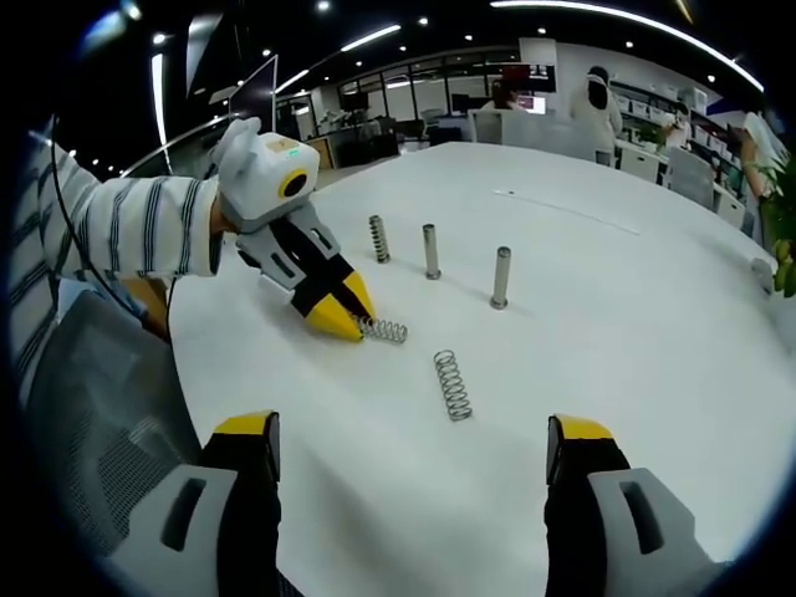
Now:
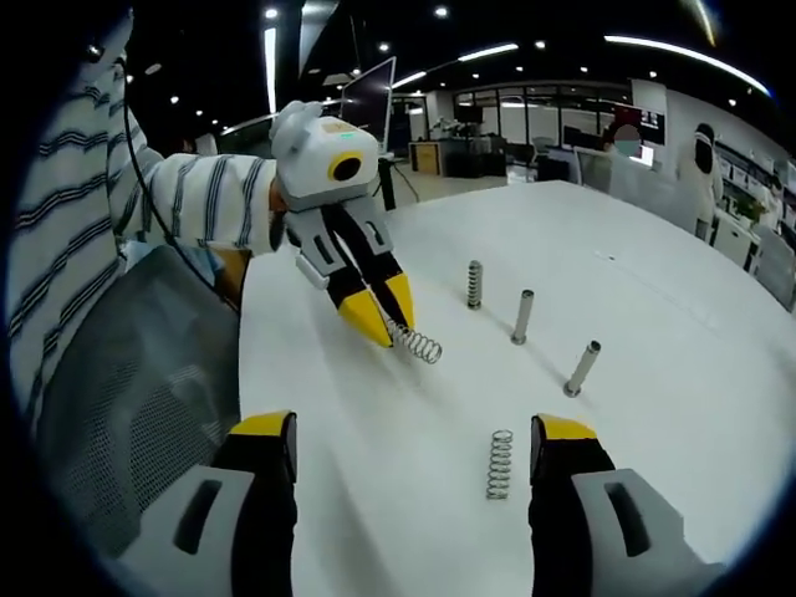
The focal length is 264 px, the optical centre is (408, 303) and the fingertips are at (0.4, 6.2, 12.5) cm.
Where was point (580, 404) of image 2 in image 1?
[511, 313]
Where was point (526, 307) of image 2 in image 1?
[432, 243]
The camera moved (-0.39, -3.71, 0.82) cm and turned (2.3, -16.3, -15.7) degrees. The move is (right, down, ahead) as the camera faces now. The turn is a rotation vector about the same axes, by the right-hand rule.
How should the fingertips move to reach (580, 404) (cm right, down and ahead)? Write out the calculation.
In image 1: (511, 313)
Lens distortion: too large to triangulate
Estimated depth ≈ 18.2 cm
Right of the camera ≈ 15.0 cm
Down from the camera ≈ 8.8 cm
Offset = (right, down, depth) - fingertips = (15.0, 8.8, 18.2) - (0.4, 6.2, 12.5) = (14.6, 2.6, 5.7) cm
Would closing now pinch that exact spot? no
